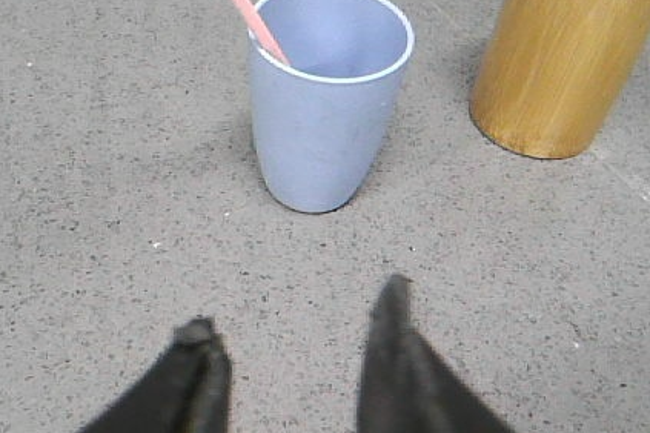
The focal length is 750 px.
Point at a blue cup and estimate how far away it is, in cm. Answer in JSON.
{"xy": [323, 106], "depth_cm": 34.2}
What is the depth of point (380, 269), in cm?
39.7
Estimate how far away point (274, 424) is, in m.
0.335
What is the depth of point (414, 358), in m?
0.105
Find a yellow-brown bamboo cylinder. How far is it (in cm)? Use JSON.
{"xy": [578, 40], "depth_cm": 39.9}
